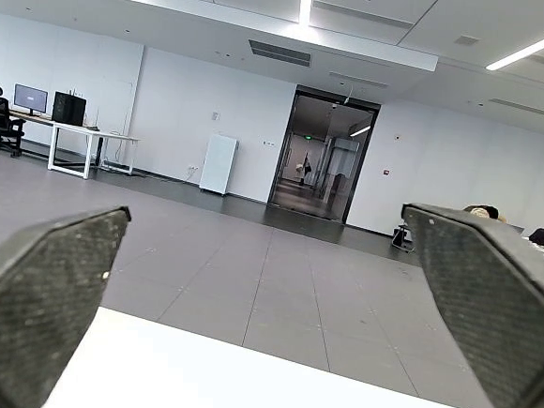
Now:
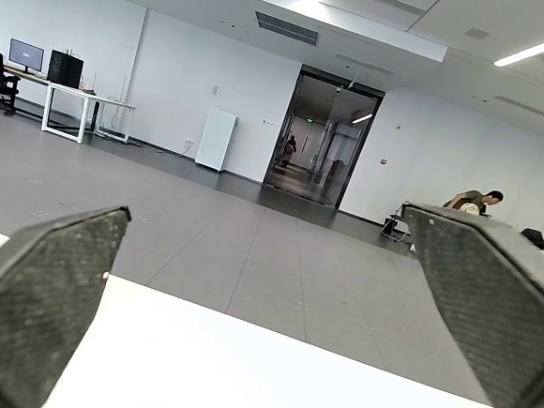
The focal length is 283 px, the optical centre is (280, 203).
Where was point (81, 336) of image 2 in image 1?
on the gripper
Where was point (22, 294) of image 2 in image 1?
on the gripper
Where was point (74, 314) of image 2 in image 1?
on the gripper
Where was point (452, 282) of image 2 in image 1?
on the gripper
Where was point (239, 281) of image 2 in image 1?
[254, 307]
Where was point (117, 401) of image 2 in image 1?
out of view
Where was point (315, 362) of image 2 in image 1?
[356, 403]
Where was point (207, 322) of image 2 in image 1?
[239, 366]
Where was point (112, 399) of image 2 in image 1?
out of view
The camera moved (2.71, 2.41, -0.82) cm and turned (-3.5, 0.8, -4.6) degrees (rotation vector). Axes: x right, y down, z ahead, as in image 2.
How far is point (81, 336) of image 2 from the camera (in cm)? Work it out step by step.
In image 1: it moves with the camera, so can't triangulate
Depth ≈ 7.1 cm
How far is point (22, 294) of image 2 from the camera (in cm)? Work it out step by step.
In image 1: it moves with the camera, so can't triangulate
Depth ≈ 5.3 cm
